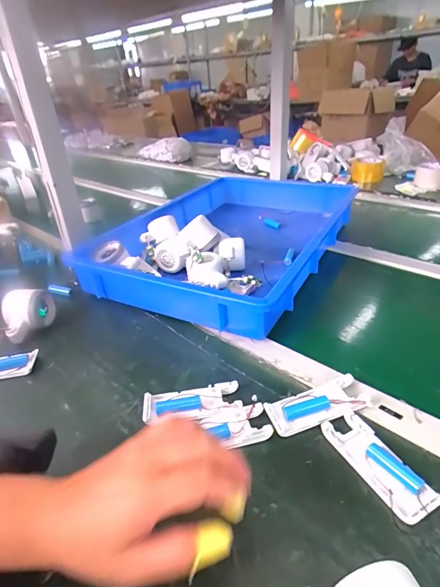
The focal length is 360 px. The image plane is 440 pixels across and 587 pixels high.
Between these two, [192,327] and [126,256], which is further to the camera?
[126,256]

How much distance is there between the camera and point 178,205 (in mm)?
795

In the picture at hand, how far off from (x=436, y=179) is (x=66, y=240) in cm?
98.0

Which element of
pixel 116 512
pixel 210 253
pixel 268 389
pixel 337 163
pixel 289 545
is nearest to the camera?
pixel 116 512

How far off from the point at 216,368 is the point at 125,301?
20.3 centimetres

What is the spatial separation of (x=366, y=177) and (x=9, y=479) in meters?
1.109

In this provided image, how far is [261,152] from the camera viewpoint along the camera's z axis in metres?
1.261

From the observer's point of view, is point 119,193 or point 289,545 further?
point 119,193

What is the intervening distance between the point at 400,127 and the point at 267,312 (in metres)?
0.989

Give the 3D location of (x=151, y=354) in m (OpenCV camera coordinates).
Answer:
(-0.090, 0.081, 0.471)

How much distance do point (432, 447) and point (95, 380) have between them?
1.220ft

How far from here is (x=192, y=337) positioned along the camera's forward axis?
49.7cm

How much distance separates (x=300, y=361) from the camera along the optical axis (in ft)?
1.464

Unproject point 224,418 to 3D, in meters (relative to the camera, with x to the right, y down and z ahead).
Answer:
(0.005, 0.129, 0.371)

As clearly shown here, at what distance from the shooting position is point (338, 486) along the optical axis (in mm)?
315

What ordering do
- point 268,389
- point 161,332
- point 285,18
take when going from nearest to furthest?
point 268,389
point 161,332
point 285,18

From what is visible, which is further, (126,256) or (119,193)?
(119,193)

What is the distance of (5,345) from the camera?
508 millimetres

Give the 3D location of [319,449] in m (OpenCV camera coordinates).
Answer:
(0.096, 0.151, 0.347)

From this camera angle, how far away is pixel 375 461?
1.068ft

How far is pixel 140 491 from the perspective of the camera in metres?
0.227

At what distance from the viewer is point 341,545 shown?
27.8 centimetres

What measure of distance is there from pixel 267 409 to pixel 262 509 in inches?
3.86
